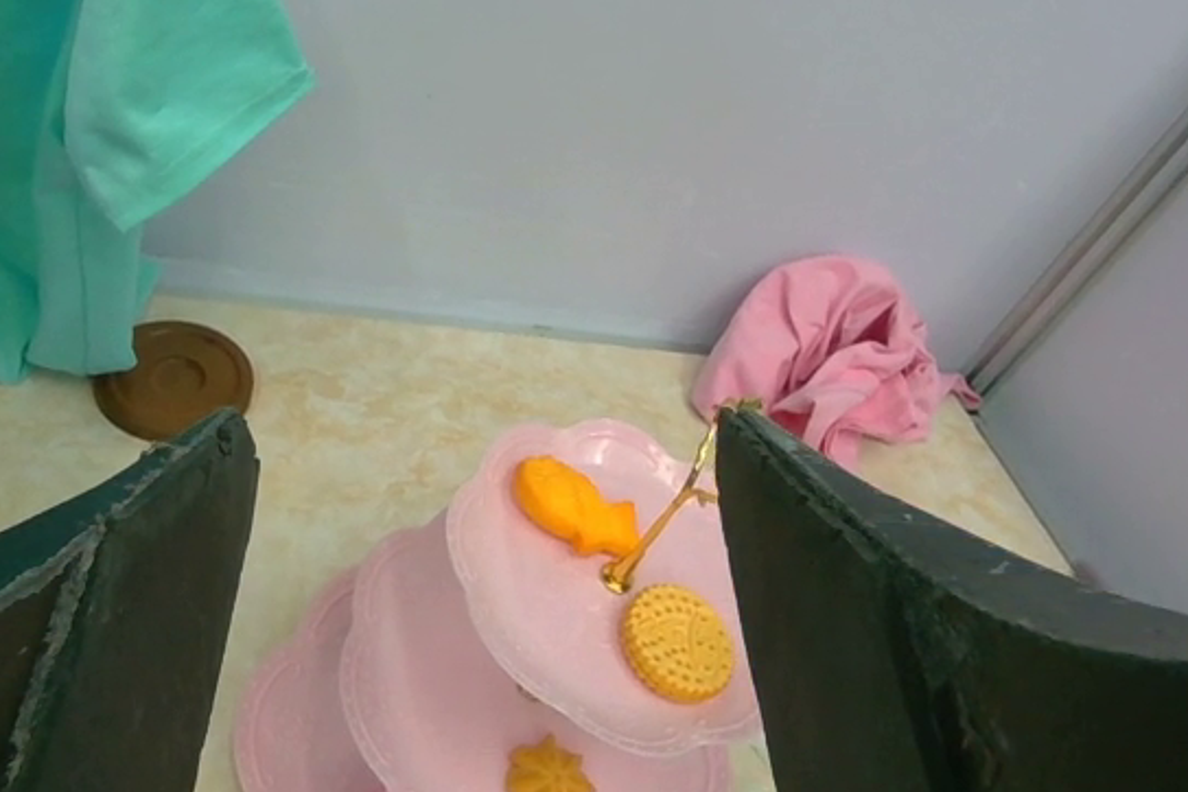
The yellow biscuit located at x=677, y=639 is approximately 4.7cm in width.
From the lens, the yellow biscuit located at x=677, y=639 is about 37.6cm away.
